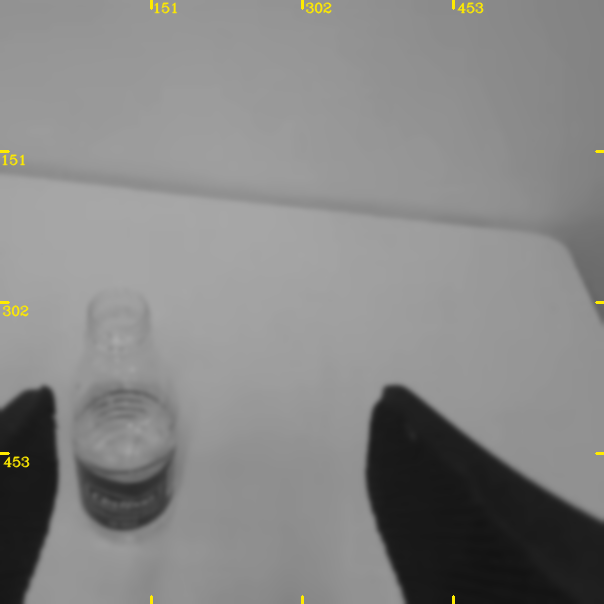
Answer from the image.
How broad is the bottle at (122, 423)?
53 mm
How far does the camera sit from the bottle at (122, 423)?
Roughly 313 mm.
